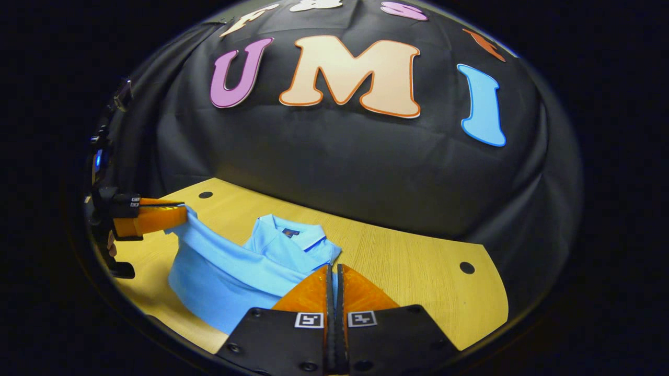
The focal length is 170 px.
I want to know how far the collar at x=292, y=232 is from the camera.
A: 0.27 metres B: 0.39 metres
B: 0.39 metres
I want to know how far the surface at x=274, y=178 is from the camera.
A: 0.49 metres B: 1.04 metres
A: 0.49 metres
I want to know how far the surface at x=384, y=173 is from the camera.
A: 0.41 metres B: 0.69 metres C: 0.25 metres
A: 0.41 metres
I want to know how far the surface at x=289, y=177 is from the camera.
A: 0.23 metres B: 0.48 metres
B: 0.48 metres
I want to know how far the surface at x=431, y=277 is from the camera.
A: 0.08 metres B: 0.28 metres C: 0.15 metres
B: 0.28 metres
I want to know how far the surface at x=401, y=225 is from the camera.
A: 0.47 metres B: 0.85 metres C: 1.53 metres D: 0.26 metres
A: 0.47 metres
